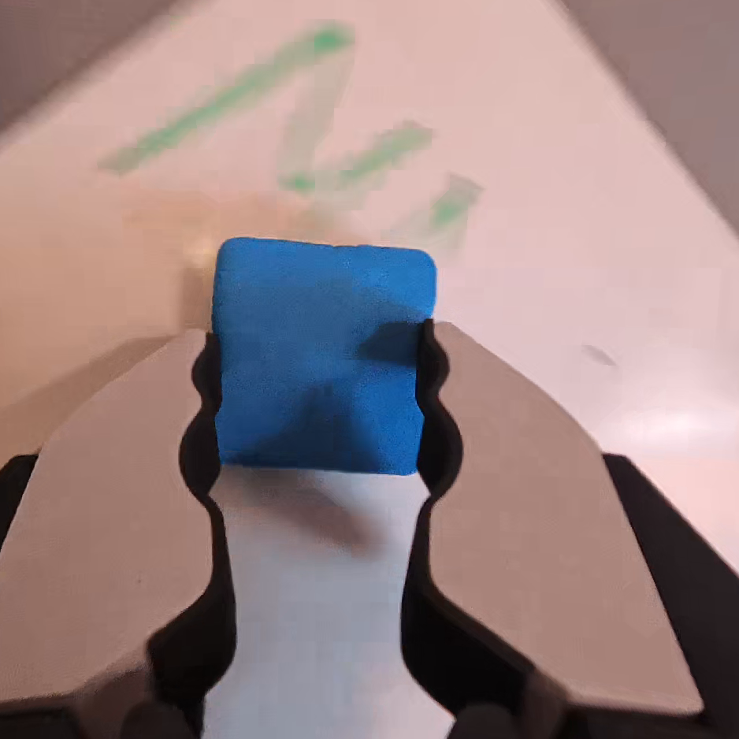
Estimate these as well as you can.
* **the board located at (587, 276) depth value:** 169 mm
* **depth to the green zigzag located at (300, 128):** 164 mm
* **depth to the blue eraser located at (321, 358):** 137 mm
